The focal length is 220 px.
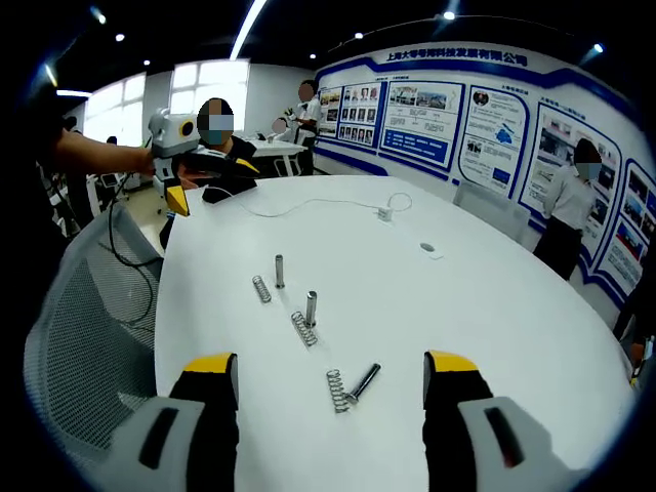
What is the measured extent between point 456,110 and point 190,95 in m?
4.589

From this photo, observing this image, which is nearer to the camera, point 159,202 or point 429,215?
point 429,215

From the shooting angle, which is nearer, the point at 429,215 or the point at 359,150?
the point at 429,215

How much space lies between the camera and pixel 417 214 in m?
0.721

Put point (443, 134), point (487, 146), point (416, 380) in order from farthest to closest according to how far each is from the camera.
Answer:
point (443, 134) > point (487, 146) > point (416, 380)

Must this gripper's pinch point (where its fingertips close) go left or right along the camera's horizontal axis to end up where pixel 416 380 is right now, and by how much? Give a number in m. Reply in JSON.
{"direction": "right", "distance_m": 0.102}

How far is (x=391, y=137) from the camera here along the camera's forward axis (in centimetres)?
255.3

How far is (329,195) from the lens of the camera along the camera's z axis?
0.767 m

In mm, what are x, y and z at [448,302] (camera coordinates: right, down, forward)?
(214, 90, 350)

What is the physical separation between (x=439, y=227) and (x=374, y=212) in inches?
8.99

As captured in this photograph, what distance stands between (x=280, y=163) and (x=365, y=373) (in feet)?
8.323

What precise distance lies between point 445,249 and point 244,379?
54.2 cm

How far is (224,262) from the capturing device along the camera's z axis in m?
0.374

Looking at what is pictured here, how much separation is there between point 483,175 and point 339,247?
2026mm

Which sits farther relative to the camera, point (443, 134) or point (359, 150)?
point (359, 150)

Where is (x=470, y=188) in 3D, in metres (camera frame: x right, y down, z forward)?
(0.720, -0.340, 0.914)

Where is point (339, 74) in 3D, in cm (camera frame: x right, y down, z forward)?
(14.7, -335.3, 300.2)

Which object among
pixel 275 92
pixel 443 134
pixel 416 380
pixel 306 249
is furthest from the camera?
pixel 275 92

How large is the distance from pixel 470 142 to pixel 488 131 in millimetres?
247

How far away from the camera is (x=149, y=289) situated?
28.5 cm

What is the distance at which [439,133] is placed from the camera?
191.8 centimetres

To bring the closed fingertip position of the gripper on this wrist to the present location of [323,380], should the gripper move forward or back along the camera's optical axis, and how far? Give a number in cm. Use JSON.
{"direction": "forward", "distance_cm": 9.1}

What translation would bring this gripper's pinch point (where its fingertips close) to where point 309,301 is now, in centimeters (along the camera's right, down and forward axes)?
(-3.2, -0.3, 13.3)

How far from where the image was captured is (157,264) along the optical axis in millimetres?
331

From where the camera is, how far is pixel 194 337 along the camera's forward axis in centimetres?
23.0

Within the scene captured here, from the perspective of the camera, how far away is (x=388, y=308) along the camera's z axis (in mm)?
329

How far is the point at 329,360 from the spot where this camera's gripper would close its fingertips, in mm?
135
